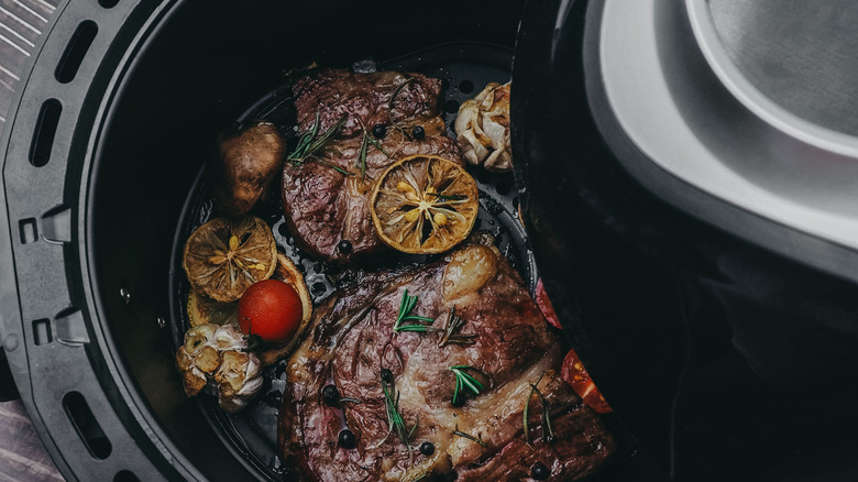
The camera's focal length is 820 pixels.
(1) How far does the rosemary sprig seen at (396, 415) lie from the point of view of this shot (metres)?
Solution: I'd say 0.374m.
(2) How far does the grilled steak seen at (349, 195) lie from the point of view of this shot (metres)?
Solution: I'd say 0.412m.
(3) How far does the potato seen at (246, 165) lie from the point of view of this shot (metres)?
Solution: I'd say 0.401m.
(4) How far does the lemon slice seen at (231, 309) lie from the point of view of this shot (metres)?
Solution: I'd say 0.418m.
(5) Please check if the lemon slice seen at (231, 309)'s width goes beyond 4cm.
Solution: yes
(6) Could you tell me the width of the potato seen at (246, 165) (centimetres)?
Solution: Best guess: 3.0cm.
